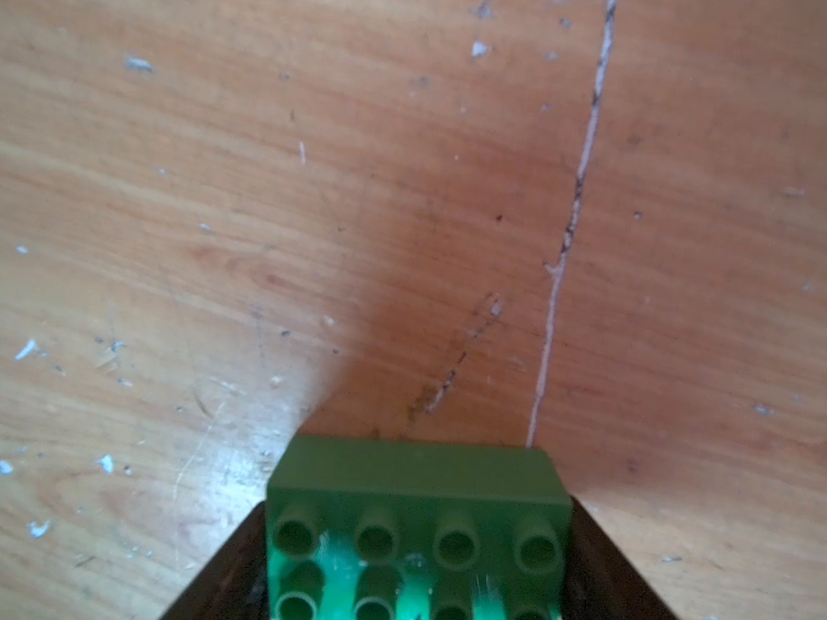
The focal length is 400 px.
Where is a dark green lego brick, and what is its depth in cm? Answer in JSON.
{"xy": [419, 534], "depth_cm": 7.9}
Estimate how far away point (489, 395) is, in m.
0.10
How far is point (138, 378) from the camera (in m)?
0.10
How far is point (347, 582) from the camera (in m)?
0.08
